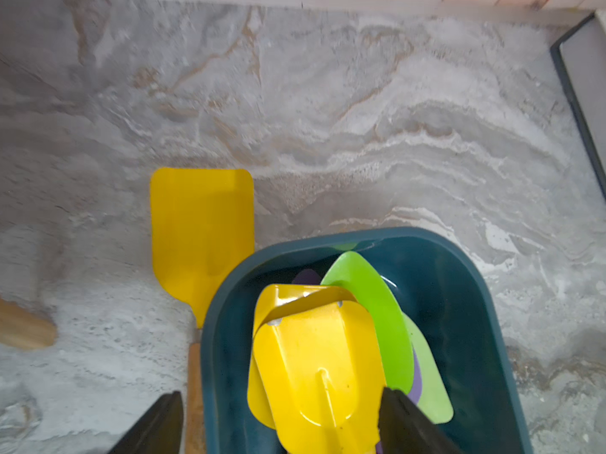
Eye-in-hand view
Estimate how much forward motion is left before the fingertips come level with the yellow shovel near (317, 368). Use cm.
4.0
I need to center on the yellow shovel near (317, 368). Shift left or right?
right
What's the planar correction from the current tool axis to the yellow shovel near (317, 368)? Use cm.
right: 1.9, then down: 3.3
